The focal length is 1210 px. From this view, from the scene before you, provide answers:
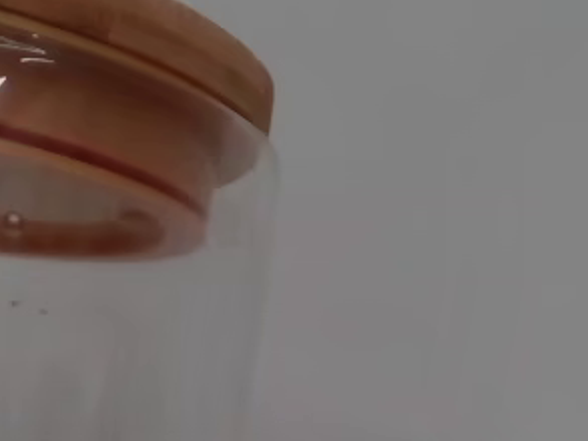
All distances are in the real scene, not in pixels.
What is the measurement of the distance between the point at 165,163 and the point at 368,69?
0.18 metres

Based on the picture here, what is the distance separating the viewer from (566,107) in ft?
1.30

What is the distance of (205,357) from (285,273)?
37 mm

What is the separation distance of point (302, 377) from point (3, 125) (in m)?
0.20

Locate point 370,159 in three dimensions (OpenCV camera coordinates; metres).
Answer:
(0.025, -0.020, 0.398)

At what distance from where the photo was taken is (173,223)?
0.844 ft

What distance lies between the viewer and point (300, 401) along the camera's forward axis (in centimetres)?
38.6

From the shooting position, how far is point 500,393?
38.1 cm

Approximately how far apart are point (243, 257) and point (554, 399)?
106 mm

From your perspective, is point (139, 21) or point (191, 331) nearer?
point (139, 21)

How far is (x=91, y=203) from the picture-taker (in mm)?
249

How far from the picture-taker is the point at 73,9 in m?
0.20

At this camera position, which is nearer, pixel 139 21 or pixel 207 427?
pixel 139 21

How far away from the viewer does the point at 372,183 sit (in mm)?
397

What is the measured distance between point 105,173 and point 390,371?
0.18 m

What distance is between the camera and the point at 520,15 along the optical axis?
40.3 centimetres

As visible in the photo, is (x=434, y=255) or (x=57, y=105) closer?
(x=57, y=105)

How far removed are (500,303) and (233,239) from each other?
87mm

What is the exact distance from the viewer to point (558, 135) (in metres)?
0.39

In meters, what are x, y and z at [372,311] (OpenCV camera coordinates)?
(0.025, 0.029, 0.389)

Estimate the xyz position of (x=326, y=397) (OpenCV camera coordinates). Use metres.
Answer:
(0.010, 0.055, 0.385)
